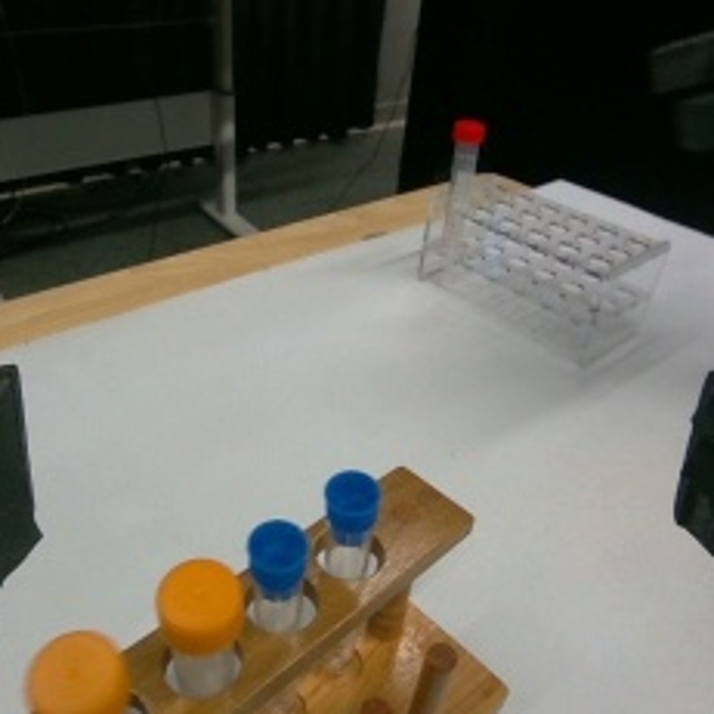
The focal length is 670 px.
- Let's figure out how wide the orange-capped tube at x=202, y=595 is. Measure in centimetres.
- Probably around 1.9 cm.
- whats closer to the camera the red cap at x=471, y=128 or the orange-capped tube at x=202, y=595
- The orange-capped tube is nearer the lens.
